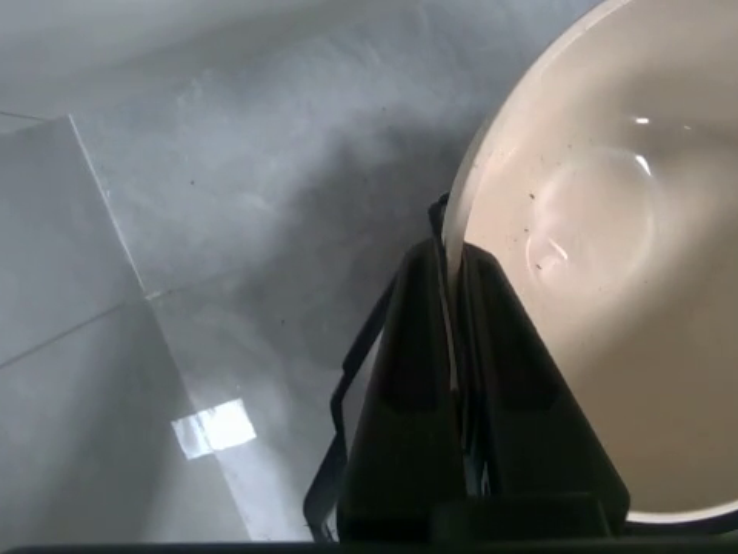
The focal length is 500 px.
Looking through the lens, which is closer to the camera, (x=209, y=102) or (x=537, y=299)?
(x=537, y=299)

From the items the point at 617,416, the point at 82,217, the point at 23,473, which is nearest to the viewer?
the point at 617,416

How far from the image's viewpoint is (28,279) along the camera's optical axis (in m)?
0.486

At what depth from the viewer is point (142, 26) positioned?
0.381 meters

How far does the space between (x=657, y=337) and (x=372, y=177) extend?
0.491 meters

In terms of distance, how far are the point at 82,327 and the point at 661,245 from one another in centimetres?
54.4

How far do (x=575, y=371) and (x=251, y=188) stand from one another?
20.78 inches

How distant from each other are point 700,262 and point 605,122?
0.201ft

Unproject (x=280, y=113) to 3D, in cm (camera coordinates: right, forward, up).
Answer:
(-10.4, 60.8, 19.5)

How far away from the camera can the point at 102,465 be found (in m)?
0.504

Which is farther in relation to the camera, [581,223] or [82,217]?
[82,217]

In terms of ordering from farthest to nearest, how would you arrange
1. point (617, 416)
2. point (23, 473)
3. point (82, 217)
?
point (82, 217)
point (23, 473)
point (617, 416)

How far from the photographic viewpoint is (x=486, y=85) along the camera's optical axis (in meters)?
0.601

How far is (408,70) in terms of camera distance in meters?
0.597

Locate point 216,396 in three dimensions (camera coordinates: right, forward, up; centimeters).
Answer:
(-20.5, 69.2, -16.1)

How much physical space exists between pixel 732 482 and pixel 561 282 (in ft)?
0.253

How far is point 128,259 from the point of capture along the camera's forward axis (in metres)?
0.645

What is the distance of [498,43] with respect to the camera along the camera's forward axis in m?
0.591

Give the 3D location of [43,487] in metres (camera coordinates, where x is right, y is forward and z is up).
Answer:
(-0.270, 0.435, -0.175)

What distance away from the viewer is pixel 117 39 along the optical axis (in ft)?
1.279

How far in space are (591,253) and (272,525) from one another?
2.380 feet

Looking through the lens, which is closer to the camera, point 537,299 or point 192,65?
point 537,299

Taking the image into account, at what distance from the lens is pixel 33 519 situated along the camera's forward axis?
1.363 ft
